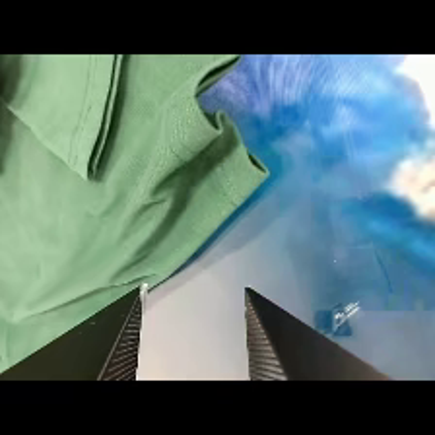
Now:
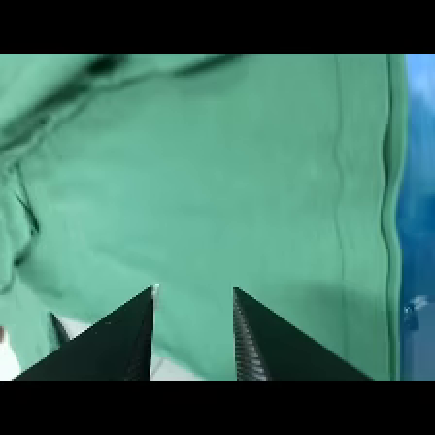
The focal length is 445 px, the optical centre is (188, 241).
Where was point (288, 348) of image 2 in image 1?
on the gripper
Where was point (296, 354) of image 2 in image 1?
on the gripper
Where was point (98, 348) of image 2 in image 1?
on the gripper
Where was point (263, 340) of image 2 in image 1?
on the gripper
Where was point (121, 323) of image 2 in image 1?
on the gripper
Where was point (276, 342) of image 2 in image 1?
on the gripper
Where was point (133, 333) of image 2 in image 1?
on the gripper
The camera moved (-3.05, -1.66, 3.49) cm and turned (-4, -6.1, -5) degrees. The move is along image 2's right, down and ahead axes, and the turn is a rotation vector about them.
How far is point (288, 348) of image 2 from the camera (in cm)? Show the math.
In image 1: it moves with the camera, so can't triangulate
Depth: about 14.0 cm
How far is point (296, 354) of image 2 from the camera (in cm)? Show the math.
In image 1: it moves with the camera, so can't triangulate
Depth: about 13.6 cm
